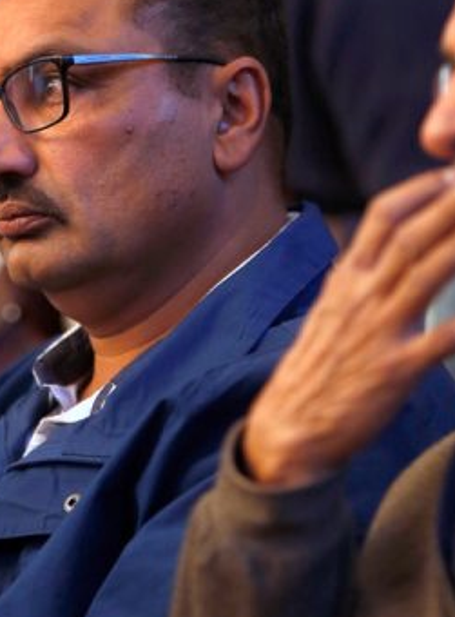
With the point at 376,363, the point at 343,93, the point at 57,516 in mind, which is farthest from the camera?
the point at 343,93

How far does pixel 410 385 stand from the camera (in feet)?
10.6

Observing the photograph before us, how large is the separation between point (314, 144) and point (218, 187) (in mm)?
1869

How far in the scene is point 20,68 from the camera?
4410 mm

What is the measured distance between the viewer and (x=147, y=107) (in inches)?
172

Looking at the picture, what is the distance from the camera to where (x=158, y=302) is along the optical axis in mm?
4446

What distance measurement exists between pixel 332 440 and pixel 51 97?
121cm

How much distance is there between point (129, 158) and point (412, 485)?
0.92 m

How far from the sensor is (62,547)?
3.92 m

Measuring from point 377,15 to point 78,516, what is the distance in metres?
2.39

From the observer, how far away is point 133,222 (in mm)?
4361

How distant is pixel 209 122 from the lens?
14.6 feet

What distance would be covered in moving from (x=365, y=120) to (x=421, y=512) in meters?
2.66

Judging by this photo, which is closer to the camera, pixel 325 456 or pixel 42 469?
pixel 325 456

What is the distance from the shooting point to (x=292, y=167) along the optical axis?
6.22 meters

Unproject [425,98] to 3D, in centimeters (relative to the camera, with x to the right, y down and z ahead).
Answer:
(27, -29, 603)

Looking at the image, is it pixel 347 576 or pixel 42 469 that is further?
pixel 42 469

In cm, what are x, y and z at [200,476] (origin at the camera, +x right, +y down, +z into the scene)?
(-2, 15, 386)

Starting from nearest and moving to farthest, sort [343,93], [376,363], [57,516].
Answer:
[376,363], [57,516], [343,93]

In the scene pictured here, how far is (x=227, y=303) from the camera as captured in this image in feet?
13.8

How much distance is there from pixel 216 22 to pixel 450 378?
0.54m

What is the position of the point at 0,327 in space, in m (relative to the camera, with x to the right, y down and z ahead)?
(-0.34, 0.03, 6.50)

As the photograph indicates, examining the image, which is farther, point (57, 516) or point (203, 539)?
point (57, 516)
